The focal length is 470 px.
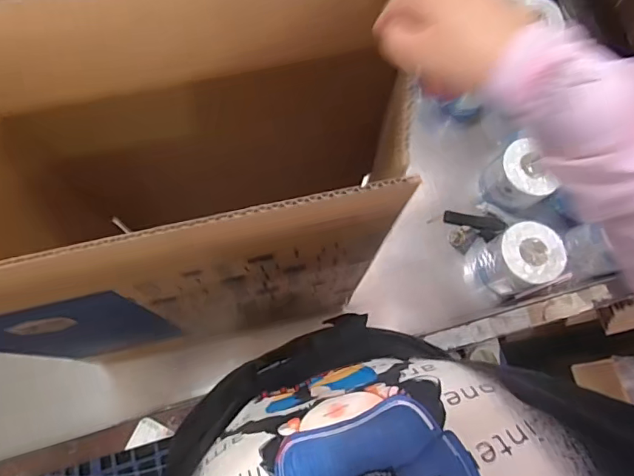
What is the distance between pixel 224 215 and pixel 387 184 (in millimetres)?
131

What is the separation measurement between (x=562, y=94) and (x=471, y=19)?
0.224 feet

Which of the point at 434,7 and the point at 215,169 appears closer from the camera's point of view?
the point at 434,7

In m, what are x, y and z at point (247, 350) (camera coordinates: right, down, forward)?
(-0.133, 0.207, 0.906)

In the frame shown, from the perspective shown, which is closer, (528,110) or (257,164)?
(528,110)

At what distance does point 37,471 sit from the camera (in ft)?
1.914

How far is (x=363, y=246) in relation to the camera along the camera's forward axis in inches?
16.67

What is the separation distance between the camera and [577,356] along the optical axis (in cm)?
137.3

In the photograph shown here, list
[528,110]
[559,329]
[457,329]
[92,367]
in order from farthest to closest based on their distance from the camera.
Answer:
[559,329], [92,367], [457,329], [528,110]

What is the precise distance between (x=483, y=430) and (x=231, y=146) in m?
0.512

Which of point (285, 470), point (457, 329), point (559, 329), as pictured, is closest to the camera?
point (285, 470)

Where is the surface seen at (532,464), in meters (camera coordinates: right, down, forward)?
(0.095, 0.099, 0.223)

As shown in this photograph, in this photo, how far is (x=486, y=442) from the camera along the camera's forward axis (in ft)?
0.775

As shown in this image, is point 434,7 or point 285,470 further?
point 434,7

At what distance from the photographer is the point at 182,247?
36.3cm

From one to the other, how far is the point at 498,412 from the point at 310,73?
471mm

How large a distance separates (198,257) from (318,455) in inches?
6.87

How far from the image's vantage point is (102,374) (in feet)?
2.632

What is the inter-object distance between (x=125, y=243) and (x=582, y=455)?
12.22 inches

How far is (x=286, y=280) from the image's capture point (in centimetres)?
48.2

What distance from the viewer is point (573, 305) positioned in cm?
68.7

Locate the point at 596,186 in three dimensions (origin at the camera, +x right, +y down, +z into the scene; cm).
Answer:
(17.0, -3.4, 29.1)

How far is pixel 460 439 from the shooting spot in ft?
0.792
